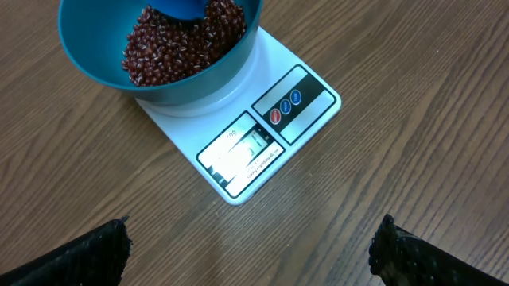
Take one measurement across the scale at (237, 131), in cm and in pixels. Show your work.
Actual size ≈ 15.0 cm
Opposite edges: (185, 156), (294, 55)
Size in the image = √((294 − 185)² + (156 − 55)²) = 149 px
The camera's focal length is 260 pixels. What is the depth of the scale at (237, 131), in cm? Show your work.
Distance from the camera = focal length × actual size / size in the image = 260 × 15.0 / 149 = 26.2 cm
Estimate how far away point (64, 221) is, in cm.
26.0
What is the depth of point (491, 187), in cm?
23.3
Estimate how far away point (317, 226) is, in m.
0.237
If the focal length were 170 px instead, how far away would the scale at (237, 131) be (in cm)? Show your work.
Distance from the camera = focal length × actual size / size in the image = 170 × 15.0 / 149 = 17.1 cm
